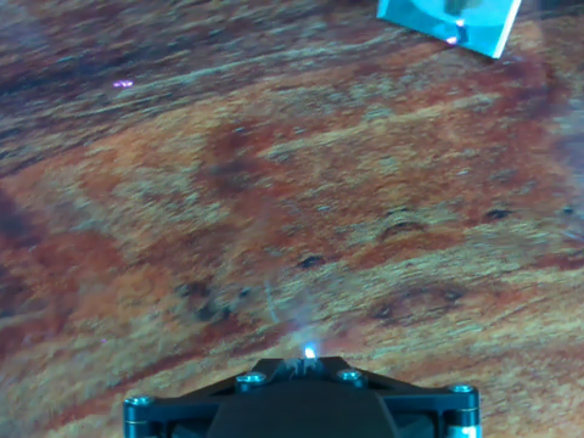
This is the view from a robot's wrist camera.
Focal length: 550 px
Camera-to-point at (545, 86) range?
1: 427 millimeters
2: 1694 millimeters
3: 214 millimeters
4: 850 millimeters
1
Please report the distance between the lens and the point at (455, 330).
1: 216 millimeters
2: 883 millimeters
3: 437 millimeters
3
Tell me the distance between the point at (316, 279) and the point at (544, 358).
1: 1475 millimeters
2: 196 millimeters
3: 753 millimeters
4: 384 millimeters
2
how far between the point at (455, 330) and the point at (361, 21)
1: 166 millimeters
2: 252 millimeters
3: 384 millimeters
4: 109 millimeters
2
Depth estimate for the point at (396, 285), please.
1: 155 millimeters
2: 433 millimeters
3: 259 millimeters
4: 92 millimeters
2
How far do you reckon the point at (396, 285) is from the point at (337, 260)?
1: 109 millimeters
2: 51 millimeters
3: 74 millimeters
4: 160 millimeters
2
